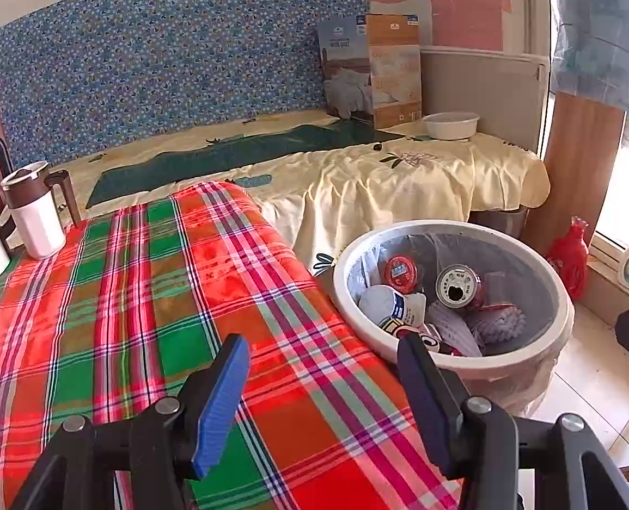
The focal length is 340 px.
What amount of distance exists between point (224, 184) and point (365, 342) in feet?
1.413

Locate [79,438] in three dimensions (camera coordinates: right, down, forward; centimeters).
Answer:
(-5.8, 4.5, 5.8)

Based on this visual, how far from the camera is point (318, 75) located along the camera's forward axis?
1.533 m

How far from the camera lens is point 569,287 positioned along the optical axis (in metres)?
0.874

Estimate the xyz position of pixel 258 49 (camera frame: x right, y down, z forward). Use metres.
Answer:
(-0.272, -0.977, 1.364)

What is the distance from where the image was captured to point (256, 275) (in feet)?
1.097

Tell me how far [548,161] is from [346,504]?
49.40 inches

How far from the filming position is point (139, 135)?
1343mm

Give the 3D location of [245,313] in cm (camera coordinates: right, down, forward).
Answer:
(-6.0, 5.1, 28.4)

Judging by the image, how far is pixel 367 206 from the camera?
767 mm

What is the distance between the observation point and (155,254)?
14.97 inches

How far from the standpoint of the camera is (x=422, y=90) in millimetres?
1392

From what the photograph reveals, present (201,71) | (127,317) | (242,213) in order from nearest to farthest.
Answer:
(127,317) < (242,213) < (201,71)

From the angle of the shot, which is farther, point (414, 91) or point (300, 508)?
point (414, 91)

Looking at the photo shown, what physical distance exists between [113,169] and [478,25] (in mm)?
1580

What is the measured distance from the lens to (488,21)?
0.971m

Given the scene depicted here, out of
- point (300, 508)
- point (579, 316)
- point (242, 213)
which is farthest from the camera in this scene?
point (579, 316)

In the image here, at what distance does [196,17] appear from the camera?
117.5 cm

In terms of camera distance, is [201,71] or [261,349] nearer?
[261,349]

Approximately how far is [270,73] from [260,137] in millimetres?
447

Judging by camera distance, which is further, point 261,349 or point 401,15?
point 401,15

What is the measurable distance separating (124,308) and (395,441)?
0.895 ft

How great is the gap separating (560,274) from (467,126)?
637 millimetres
